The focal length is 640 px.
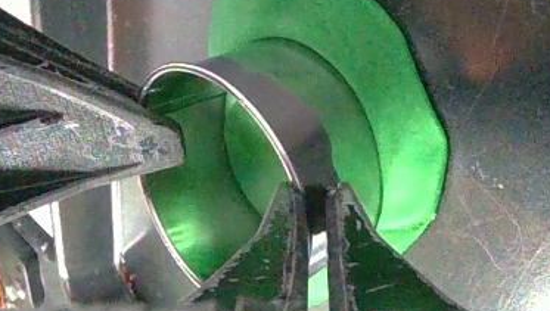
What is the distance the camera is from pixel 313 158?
14.3 cm

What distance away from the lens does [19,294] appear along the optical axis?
432 millimetres

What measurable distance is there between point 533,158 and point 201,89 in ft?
0.312

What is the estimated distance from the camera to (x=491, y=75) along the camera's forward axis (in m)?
0.124

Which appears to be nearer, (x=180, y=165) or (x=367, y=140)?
(x=367, y=140)

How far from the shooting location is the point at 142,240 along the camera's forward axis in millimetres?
285

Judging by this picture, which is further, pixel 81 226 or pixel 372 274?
pixel 81 226

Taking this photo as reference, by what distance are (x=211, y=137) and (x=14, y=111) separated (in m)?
0.058

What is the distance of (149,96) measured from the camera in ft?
0.575

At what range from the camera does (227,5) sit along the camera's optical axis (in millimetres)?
173

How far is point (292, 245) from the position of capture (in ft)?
0.346

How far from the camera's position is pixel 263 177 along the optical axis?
0.195 meters

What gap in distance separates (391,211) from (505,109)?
0.140 feet

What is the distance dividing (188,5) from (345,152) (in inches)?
2.88

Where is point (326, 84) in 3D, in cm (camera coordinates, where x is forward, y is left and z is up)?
(15.0, -1.3, 1.7)

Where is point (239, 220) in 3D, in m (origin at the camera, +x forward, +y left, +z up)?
(0.206, 0.011, -0.020)

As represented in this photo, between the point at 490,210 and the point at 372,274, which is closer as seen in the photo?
the point at 372,274

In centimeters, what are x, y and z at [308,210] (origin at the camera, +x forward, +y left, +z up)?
(13.1, -0.7, -1.1)

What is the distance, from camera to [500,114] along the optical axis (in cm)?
12.6

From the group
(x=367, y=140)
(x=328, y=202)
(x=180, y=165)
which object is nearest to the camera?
(x=328, y=202)

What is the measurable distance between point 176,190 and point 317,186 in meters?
0.073

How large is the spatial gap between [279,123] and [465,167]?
0.139 ft

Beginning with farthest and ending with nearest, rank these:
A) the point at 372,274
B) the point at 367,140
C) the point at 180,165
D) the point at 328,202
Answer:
1. the point at 180,165
2. the point at 367,140
3. the point at 328,202
4. the point at 372,274
